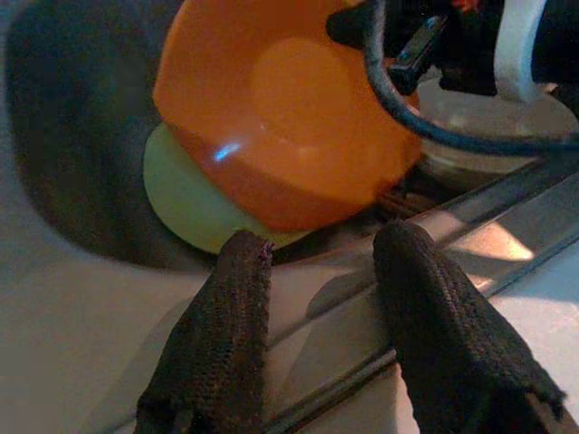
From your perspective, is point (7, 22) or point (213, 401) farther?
point (7, 22)

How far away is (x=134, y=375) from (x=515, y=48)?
15.5cm

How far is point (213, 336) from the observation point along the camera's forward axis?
0.064 meters

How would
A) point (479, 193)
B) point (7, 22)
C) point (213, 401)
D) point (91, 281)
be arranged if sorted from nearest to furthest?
point (213, 401), point (91, 281), point (479, 193), point (7, 22)

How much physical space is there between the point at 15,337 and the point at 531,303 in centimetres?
15.2

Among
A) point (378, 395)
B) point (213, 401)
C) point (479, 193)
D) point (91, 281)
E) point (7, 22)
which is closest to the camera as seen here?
point (213, 401)

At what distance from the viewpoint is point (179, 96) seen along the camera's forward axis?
27.9 centimetres

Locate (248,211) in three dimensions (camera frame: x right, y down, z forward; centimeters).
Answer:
(-3.7, -0.8, 31.0)

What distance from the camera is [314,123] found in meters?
0.294

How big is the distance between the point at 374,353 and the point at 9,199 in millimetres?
153

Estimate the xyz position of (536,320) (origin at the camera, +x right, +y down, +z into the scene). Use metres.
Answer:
(0.071, 0.029, 0.105)

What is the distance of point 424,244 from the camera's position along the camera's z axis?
0.270ft

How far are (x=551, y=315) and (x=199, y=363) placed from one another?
10.3 cm

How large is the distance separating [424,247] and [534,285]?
0.188 feet

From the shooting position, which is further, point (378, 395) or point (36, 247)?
point (36, 247)

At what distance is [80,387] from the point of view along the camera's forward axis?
3.68 inches

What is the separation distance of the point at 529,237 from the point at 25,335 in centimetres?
16.1

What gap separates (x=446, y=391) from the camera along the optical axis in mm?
62

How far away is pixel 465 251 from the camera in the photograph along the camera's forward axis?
0.396 ft

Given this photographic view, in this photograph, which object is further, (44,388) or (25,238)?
(25,238)

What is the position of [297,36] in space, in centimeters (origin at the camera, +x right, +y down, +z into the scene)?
(0.4, -14.0, 27.4)

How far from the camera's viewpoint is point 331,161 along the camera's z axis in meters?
0.298

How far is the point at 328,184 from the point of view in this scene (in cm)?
29.9
